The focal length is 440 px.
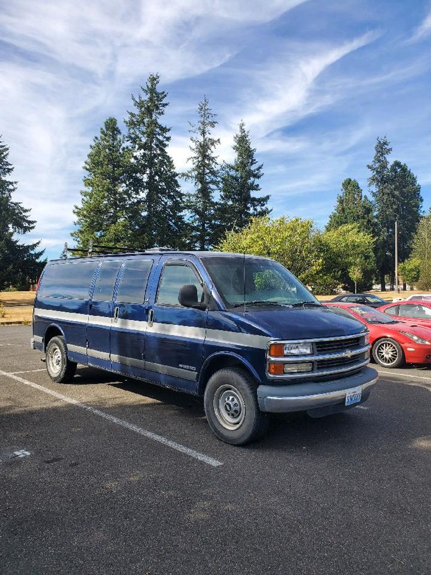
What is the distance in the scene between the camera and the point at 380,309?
12930 mm

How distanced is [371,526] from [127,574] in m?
1.68

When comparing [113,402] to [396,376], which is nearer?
[113,402]

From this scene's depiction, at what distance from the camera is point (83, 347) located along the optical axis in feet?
22.3

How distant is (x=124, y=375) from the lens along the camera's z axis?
6.07 m

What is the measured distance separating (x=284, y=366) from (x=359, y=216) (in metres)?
75.4

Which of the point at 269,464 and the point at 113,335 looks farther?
the point at 113,335

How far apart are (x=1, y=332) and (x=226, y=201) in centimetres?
4404

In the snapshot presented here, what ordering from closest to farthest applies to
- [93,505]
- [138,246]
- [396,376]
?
[93,505], [396,376], [138,246]

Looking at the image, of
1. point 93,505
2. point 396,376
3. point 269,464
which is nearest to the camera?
point 93,505

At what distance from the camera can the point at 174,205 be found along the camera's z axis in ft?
167

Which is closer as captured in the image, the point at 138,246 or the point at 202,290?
the point at 202,290

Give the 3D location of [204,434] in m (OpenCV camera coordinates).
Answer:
(-0.13, 1.67, 4.96)

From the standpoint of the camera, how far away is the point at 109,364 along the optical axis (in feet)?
20.6

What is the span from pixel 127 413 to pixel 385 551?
3.74 meters

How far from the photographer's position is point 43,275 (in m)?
8.27

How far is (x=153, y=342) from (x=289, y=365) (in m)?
1.91

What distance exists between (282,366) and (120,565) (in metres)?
2.24

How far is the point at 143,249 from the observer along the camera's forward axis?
689 cm

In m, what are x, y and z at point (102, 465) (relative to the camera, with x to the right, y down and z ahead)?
(-1.05, 1.65, 4.05)

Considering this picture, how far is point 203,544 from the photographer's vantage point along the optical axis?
2814mm

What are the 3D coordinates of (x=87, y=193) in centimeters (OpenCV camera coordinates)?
(-1572, -1158, 5369)

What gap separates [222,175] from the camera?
5800cm
